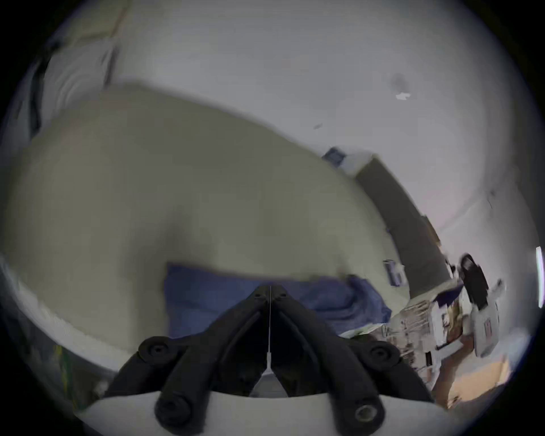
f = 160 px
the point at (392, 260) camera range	739 mm
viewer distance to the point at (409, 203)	848 mm
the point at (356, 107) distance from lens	900 mm
